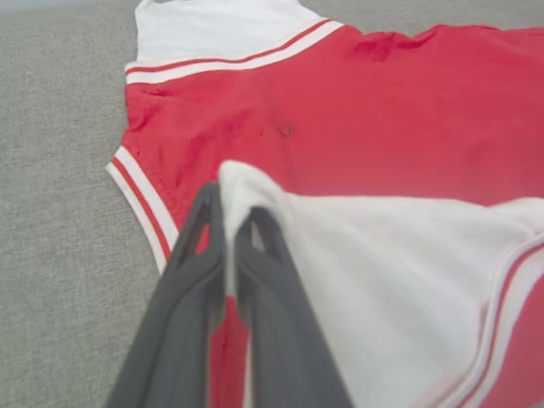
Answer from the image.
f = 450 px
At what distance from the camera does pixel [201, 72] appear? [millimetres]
273
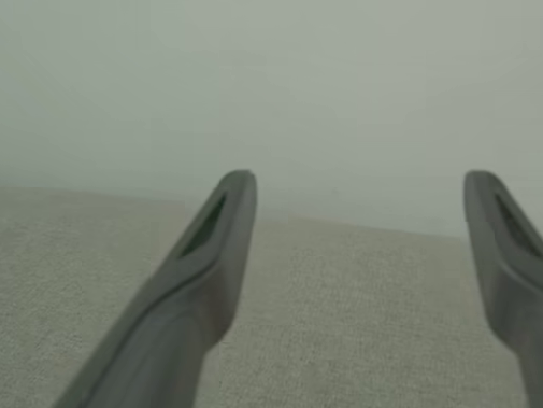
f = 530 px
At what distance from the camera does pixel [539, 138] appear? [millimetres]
555
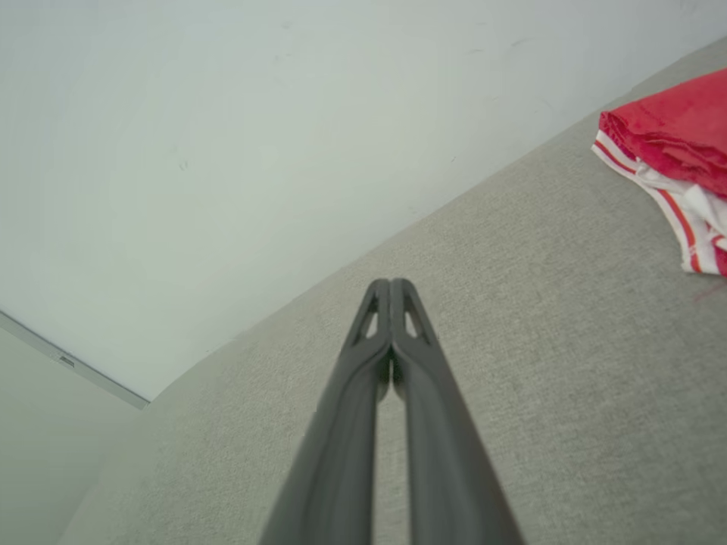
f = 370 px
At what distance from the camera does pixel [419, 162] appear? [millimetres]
612
